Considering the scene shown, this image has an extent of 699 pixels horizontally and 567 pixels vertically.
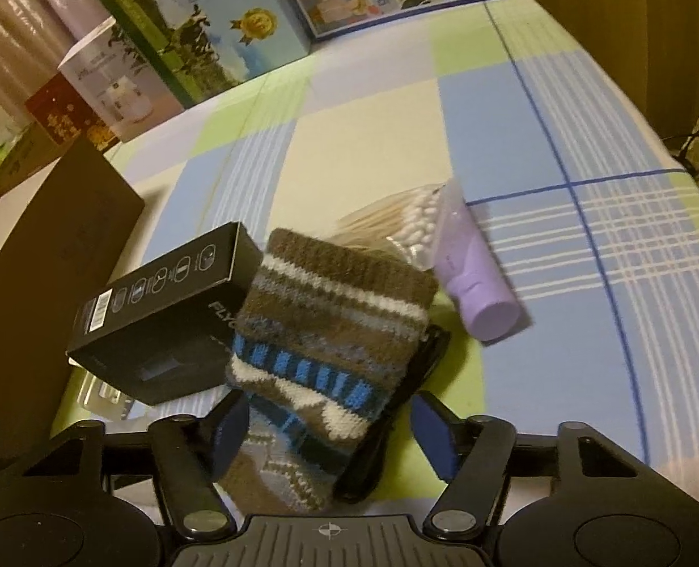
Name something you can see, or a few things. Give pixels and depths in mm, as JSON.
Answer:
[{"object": "black strip", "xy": [387, 416], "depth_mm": 189}, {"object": "brown storage box", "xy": [7, 314], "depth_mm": 268}, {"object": "sock", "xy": [330, 336], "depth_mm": 192}, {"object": "purple tube", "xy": [478, 285], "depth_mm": 199}, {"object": "black box", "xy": [166, 314], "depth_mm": 201}]

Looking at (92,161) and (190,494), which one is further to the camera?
(92,161)

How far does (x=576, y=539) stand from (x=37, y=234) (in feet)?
1.349

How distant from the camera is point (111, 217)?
0.392 metres

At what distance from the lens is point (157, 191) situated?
0.445 meters

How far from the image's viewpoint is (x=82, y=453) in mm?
67

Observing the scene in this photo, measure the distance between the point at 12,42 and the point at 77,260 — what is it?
174.5 centimetres

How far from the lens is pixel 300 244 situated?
19.2 centimetres

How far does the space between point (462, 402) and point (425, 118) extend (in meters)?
0.239

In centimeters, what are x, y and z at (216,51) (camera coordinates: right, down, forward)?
(-17.2, -31.2, 48.5)

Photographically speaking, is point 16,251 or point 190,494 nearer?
point 190,494

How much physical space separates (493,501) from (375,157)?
0.979 ft

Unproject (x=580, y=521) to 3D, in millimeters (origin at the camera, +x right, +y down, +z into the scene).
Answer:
(37, 37, 52)

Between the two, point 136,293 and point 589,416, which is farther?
point 136,293

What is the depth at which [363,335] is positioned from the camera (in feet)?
0.616

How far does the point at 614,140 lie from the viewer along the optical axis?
24.8 cm

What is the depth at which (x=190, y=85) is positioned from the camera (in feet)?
1.729

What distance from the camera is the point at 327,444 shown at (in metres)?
0.168
